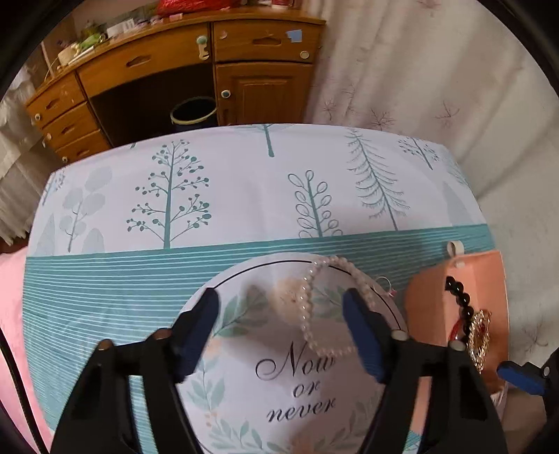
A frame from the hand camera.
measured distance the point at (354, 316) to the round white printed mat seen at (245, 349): 87 millimetres
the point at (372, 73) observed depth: 345 millimetres
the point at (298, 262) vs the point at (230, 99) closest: the point at (298, 262)
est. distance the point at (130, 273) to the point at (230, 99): 742 millimetres
